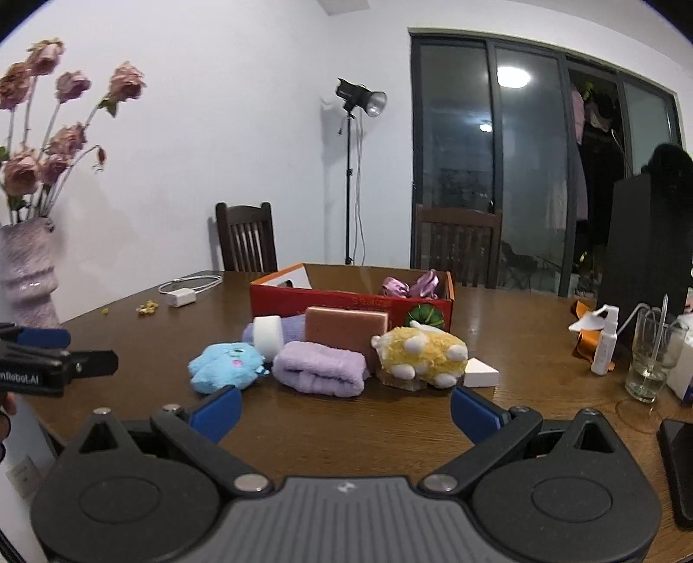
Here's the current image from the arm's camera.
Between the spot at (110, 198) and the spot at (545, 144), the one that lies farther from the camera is the spot at (545, 144).
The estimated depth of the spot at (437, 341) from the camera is 0.3m.
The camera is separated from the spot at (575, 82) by 1.6m.
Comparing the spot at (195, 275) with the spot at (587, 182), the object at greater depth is the spot at (587, 182).
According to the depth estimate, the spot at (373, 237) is 2.1m from the camera.
